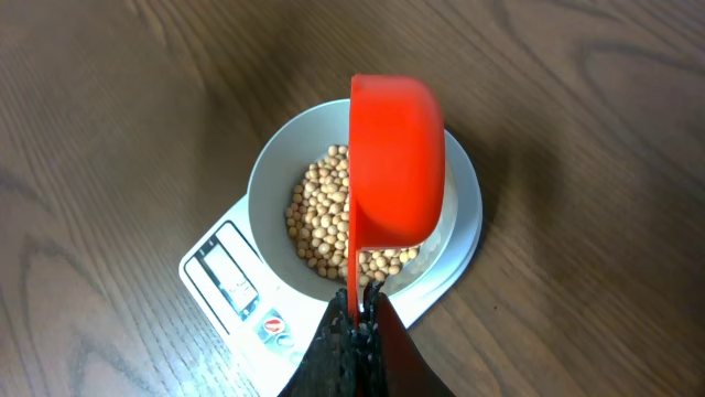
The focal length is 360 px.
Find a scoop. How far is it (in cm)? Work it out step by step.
Location: (398, 145)
Edge pixels: (349, 199), (441, 200)
Apparent span = √((441 − 349)² + (200 − 199)²) = 92 px
Physical span ≈ 2.6 cm
Distance = focal length × physical span ÷ apparent span = 360 × 2.6 ÷ 92 = 10.2 cm
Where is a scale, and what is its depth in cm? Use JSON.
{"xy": [262, 315], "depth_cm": 25.8}
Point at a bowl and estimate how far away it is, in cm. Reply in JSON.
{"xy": [314, 131], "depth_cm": 23.1}
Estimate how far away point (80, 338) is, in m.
0.295
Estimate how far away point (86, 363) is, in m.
0.289
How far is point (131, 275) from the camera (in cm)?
30.3
